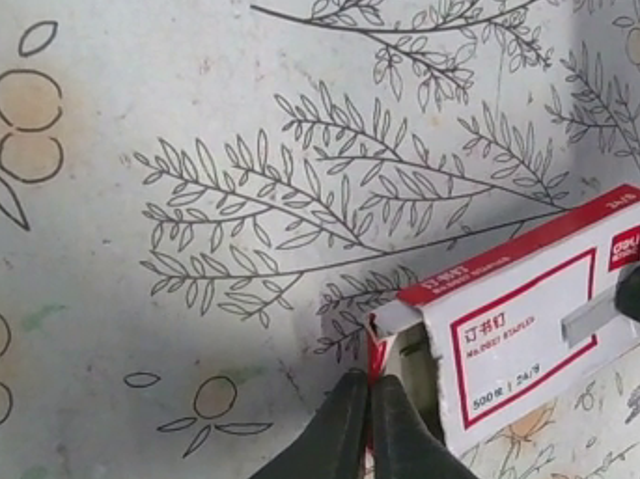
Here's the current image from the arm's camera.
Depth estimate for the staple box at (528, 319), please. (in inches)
5.9 inches

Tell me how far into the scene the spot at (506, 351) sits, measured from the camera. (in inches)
5.9 inches

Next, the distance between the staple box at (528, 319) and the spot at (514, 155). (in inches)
1.6 inches

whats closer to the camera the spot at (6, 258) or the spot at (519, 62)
the spot at (6, 258)

